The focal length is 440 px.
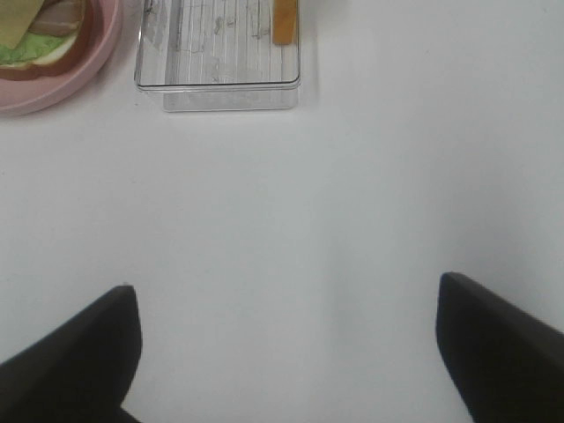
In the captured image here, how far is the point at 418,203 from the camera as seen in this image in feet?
1.184

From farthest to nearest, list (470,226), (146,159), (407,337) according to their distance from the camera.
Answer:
(146,159) → (470,226) → (407,337)

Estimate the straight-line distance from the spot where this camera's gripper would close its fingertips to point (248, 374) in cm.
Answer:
23.3

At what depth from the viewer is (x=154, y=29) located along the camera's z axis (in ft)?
1.268

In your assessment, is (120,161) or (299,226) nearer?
(299,226)

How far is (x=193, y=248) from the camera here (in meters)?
0.358

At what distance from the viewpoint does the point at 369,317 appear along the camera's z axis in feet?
1.104

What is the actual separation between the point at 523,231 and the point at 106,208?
338 mm

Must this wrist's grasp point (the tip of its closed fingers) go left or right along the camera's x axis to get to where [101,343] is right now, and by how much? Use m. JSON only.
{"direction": "left", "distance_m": 0.040}

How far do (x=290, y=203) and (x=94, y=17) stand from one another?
262 millimetres

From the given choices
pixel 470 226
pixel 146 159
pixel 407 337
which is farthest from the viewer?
pixel 146 159

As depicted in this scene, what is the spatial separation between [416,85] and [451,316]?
1.047 feet

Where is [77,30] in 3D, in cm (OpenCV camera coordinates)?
(-18.2, -14.7, 39.5)

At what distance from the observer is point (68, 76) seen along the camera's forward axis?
401 mm

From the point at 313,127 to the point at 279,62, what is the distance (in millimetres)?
72

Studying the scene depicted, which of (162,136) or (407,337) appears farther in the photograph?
(162,136)

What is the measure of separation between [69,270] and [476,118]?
36.1 cm

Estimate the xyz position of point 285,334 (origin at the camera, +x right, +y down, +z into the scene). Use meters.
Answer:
(0.002, 0.105, 0.336)

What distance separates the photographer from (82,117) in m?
0.398

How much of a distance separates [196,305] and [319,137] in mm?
172

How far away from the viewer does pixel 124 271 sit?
35.5cm

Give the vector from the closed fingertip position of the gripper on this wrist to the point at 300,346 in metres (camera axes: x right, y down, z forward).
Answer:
(0.013, 0.082, 0.213)

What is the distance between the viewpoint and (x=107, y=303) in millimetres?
104

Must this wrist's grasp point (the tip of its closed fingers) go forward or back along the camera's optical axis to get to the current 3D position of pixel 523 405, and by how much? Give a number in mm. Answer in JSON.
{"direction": "back", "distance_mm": 38}

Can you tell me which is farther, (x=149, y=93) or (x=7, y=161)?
(x=7, y=161)

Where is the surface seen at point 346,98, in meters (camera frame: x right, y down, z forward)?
(0.057, -0.087, 0.392)

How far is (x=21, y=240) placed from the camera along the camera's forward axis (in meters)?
0.367
